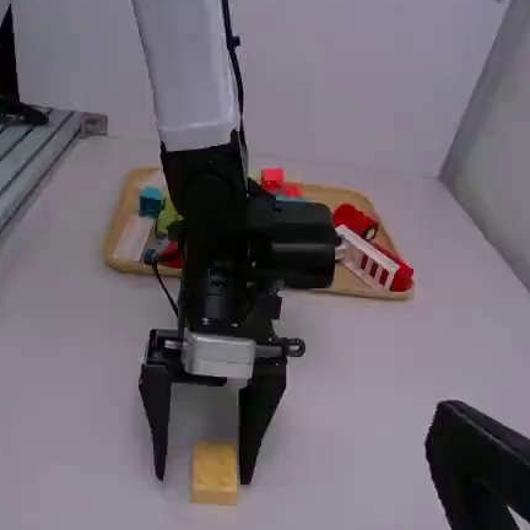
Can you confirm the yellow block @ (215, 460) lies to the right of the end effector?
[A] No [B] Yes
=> [B] Yes
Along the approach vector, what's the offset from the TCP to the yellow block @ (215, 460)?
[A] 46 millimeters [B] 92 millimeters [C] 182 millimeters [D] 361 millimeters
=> [C] 182 millimeters
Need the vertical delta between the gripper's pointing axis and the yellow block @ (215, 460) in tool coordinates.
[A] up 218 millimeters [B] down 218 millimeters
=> [B] down 218 millimeters
